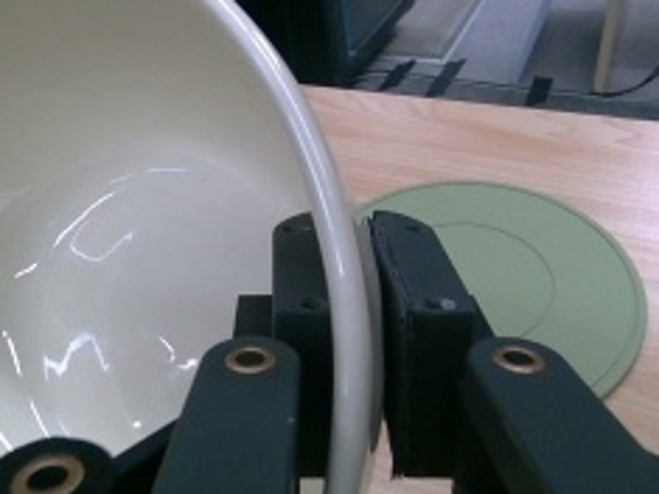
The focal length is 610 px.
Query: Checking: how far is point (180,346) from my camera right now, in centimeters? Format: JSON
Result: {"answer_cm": 15.2}
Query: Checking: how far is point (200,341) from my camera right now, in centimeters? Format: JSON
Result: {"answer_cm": 15.0}
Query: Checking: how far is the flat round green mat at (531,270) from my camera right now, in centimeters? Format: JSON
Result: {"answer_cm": 29.8}
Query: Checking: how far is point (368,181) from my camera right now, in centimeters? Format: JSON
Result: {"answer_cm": 37.2}
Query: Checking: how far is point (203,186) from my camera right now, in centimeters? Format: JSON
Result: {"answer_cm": 15.1}
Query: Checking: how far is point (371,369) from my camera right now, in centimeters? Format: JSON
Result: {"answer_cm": 7.6}
